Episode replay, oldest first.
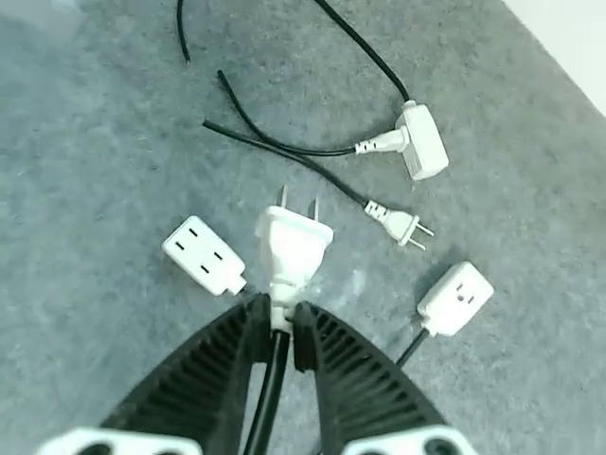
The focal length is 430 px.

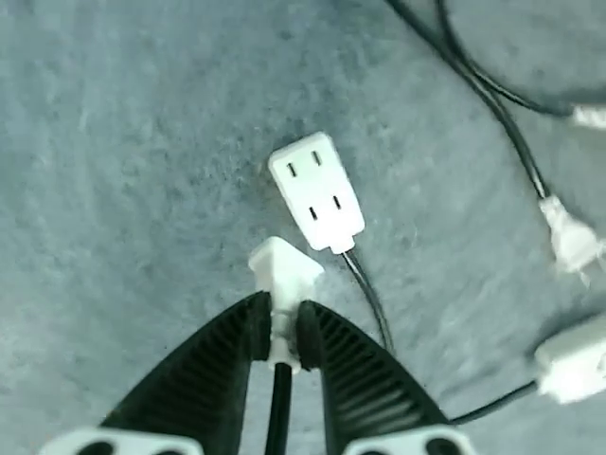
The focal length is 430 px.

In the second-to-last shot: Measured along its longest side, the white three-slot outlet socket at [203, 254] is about 5.8 cm.
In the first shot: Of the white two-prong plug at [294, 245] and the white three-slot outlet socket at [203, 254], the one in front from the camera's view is the white two-prong plug.
